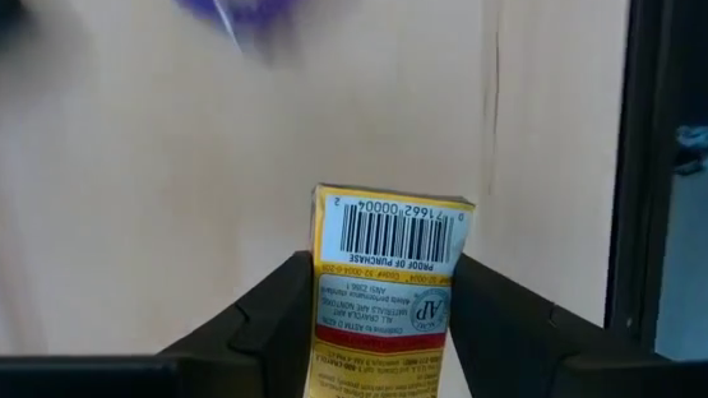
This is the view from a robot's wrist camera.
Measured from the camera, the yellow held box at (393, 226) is 8.9 centimetres away.
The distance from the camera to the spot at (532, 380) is 6.5 centimetres.
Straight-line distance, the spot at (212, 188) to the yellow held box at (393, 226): 7.7 centimetres.
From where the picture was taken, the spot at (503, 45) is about 14.0 centimetres away.
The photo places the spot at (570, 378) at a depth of 5.6 centimetres.
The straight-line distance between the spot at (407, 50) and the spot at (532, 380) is 10.7 centimetres.
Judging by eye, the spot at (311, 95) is 13.7 centimetres from the camera.
